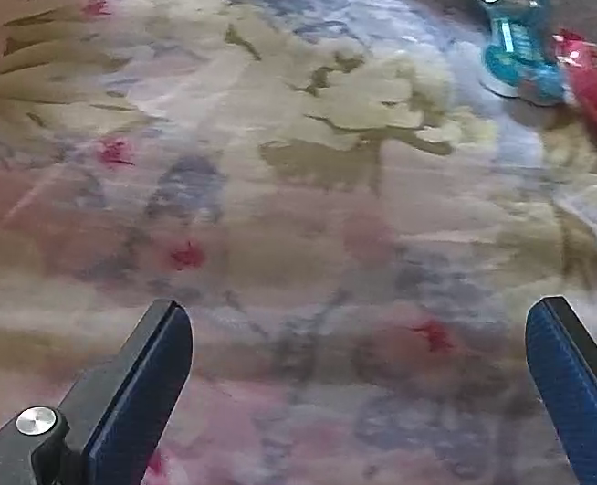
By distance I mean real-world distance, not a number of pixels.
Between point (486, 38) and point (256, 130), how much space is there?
0.116 m

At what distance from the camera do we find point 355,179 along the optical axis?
0.171 metres

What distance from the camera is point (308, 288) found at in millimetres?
152

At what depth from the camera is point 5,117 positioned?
0.525 feet

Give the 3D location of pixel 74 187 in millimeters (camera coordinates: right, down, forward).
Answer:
(-65, -14, 154)

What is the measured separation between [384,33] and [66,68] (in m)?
0.122

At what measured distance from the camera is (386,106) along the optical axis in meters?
0.189

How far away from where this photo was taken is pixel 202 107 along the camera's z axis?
17.5cm

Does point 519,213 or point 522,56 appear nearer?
point 519,213

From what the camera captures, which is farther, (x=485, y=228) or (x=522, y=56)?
(x=522, y=56)

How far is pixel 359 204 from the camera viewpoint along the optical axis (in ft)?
0.548

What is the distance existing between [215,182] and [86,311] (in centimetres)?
5.3

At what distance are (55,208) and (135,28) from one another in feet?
0.254

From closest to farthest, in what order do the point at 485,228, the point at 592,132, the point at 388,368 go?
the point at 388,368 < the point at 485,228 < the point at 592,132

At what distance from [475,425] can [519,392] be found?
17mm

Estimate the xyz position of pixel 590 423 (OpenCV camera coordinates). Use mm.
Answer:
(44, 30, 77)

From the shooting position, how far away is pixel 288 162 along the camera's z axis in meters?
0.170

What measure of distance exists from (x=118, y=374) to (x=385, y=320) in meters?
0.080

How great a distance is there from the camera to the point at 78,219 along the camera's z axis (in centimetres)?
15.0

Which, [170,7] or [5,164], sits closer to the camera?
[5,164]

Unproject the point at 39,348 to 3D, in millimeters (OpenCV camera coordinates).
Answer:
(-67, 29, 134)

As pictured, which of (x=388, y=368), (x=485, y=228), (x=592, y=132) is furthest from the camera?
(x=592, y=132)

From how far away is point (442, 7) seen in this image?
227 millimetres
